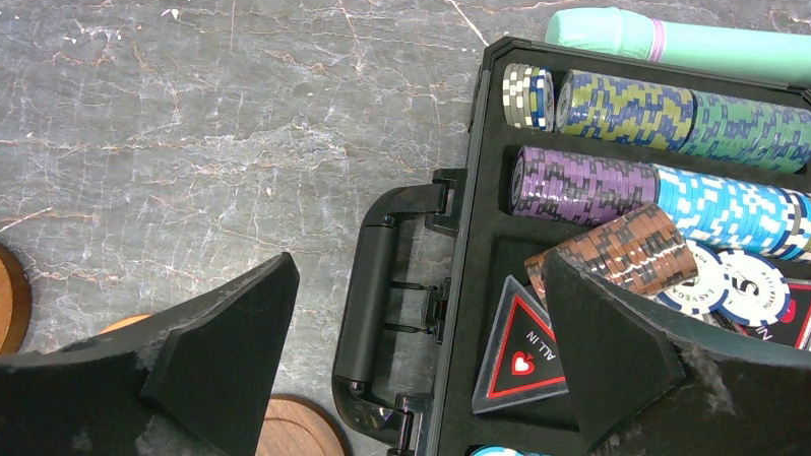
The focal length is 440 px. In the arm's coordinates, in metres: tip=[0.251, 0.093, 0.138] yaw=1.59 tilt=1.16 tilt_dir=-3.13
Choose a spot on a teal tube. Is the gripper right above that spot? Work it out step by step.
Teal tube: pixel (706, 51)
Where the gripper would land: (416, 295)
Error right in the picture ≈ 0.191 m
Error up in the picture ≈ 0.156 m
Picture right, in the arm's axes = (cos(yaw), sin(yaw)) = (cos(1.59), sin(1.59)) = (-0.019, 1.000)
Picture up, in the arm's axes = (-sin(yaw), cos(yaw)) = (-1.000, -0.019)
Move = error right × picture right + error up × picture up = 0.191 × (-0.019, 1.000) + 0.156 × (-1.000, -0.019) = (-0.160, 0.188) m
Goal = tip + move = (0.251, 0.093) + (-0.160, 0.188) = (0.091, 0.281) m
Length of the move = √((-0.160)² + 0.188²) = 0.247 m
Lined up (within 0.02 m)? 0.247 ≥ 0.02, so no
